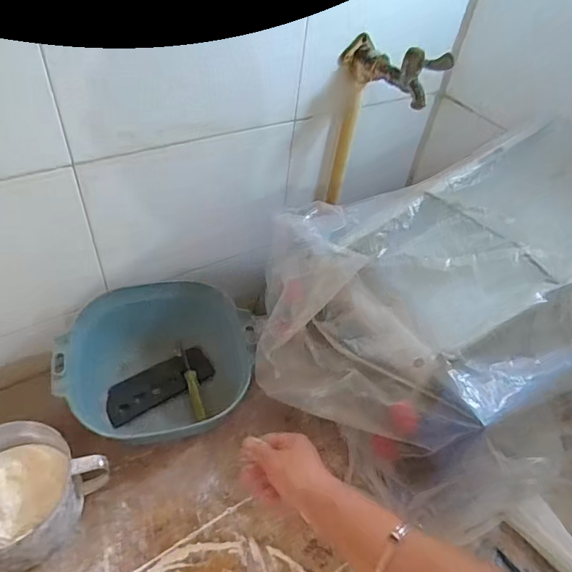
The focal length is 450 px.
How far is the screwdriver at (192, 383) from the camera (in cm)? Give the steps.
Edges: (182, 345), (200, 421)
Physical size across the line of sight: about 12.2 cm
Size in pixels = sqrt((200 - 182)^2 + (421 - 345)^2) = 78 px
Depth = focal length * physical size / size in pixels = 450 * 12.2 / 78 = 70.4 cm
